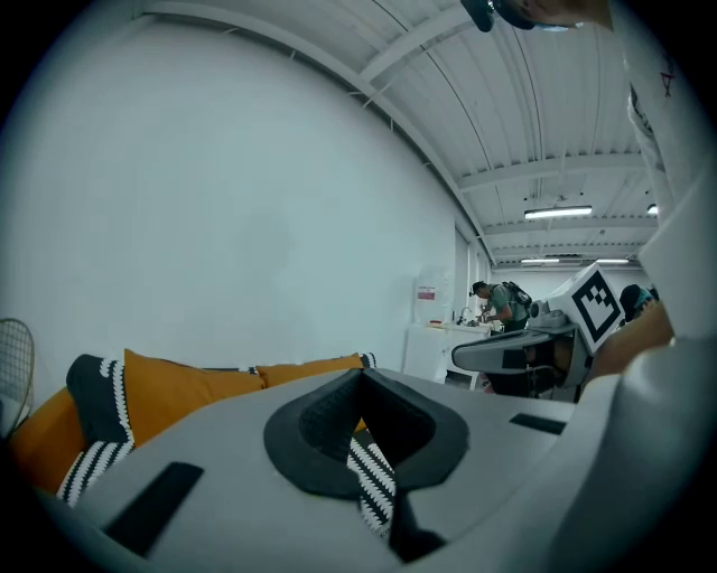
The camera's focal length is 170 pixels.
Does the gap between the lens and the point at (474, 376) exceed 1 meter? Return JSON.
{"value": true}
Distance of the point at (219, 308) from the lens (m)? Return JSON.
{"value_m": 0.557}
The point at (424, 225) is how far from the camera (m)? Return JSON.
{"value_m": 1.625}
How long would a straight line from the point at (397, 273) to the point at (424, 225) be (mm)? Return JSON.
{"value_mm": 707}
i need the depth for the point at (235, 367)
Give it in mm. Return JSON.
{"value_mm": 582}
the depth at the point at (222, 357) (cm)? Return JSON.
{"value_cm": 55.1}
